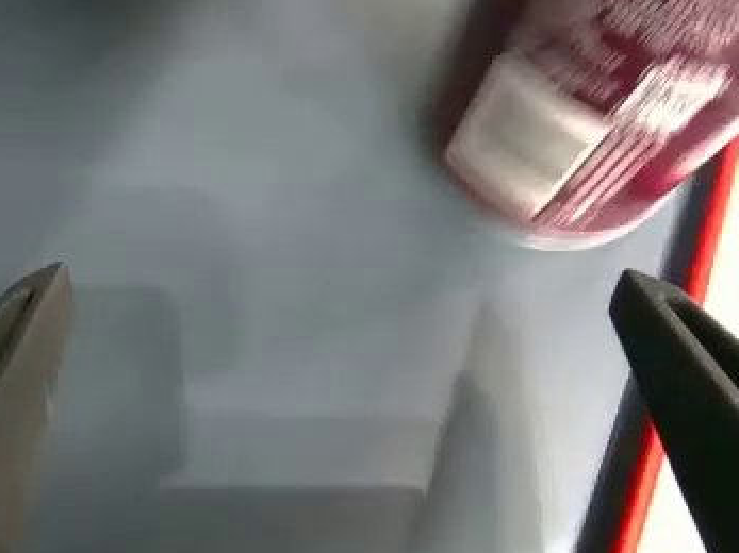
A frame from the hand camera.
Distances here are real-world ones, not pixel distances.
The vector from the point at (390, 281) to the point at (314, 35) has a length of 7.3 cm.
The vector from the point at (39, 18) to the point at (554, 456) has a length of 16.8 cm.
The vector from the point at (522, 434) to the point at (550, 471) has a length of 1.0 cm.
